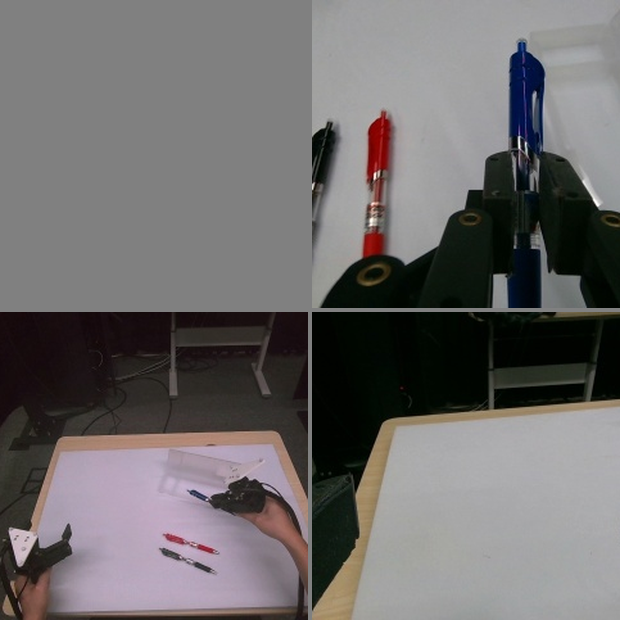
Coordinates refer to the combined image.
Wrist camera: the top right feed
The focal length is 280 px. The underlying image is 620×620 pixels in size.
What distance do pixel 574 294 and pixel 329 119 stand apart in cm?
21.8

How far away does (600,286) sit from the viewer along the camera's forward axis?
59 millimetres

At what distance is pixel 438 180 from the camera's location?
201 mm

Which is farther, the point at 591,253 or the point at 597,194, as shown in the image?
the point at 597,194

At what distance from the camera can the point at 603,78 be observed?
9.00 inches

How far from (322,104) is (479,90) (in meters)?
0.129

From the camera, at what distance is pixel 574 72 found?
235 millimetres

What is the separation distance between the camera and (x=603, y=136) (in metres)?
0.205

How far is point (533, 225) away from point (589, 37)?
0.763 feet

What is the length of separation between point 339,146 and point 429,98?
0.256ft

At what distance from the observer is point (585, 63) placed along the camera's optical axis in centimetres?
23.8

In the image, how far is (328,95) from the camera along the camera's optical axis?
0.805 feet

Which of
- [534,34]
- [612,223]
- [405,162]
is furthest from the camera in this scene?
[534,34]

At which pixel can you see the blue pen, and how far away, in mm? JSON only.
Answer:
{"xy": [524, 96], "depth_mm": 103}

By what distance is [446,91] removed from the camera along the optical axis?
0.237 m

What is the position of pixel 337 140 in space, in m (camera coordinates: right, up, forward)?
(-0.097, 0.010, 0.224)

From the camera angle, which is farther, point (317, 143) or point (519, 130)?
point (317, 143)

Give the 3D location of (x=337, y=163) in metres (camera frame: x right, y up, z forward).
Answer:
(-0.093, -0.007, 0.215)
